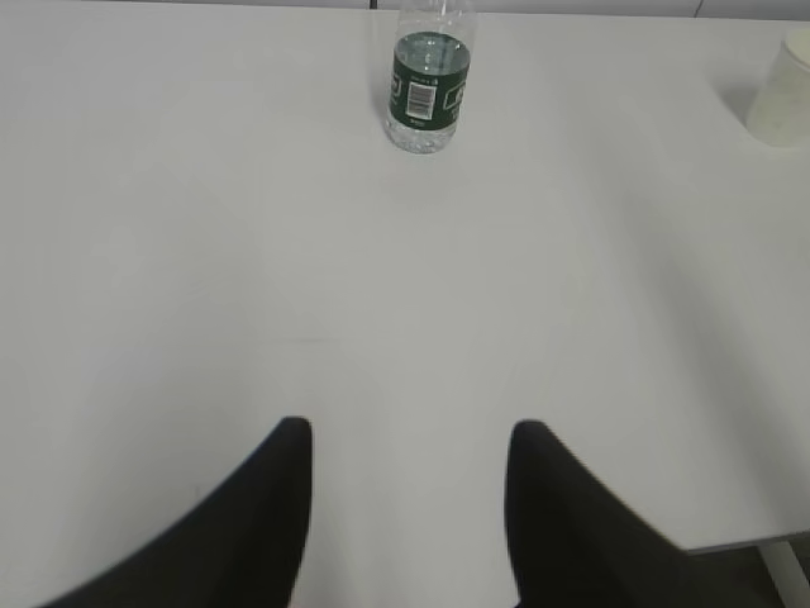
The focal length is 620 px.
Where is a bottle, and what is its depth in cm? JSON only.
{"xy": [437, 28], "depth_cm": 46.7}
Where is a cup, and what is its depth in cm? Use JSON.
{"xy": [777, 120], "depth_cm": 57.1}
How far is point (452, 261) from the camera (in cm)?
47.0
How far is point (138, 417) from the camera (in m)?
0.379
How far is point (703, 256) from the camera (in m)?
0.490
